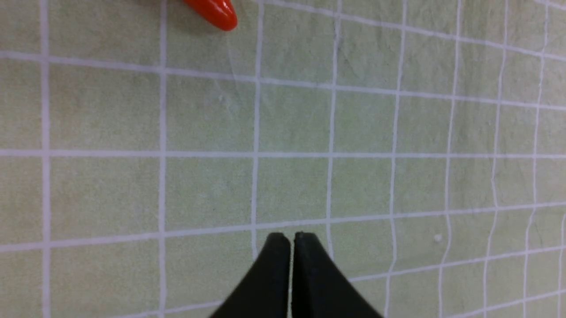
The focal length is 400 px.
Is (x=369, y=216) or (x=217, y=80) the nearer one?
(x=217, y=80)

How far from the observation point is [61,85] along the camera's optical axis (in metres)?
0.171

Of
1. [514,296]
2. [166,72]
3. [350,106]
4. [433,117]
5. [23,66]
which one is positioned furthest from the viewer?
[514,296]

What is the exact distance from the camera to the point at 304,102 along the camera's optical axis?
22.4 centimetres

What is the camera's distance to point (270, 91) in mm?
214

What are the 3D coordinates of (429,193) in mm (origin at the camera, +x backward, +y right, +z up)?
(-272, 98, -20)

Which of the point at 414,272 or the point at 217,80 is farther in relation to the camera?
the point at 414,272

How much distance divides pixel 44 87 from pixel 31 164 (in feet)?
0.107

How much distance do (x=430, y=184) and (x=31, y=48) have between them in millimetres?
237

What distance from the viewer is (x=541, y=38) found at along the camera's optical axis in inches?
12.30

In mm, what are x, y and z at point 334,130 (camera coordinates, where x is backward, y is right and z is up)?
(-234, 29, 20)

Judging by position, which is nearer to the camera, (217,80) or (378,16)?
(217,80)

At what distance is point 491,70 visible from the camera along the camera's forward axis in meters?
0.287

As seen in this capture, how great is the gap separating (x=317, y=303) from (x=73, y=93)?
0.148 meters

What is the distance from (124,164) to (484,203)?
25.1 centimetres

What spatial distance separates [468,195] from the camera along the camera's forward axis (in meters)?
0.289

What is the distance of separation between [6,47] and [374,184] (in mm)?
200

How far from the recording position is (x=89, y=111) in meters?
0.177

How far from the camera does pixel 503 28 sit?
0.289 m

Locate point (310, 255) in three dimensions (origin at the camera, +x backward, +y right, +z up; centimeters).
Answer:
(-9.9, 0.6, -2.3)

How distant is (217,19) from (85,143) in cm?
8.2

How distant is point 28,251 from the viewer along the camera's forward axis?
170mm

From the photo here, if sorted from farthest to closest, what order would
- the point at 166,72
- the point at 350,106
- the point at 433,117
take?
the point at 433,117 → the point at 350,106 → the point at 166,72
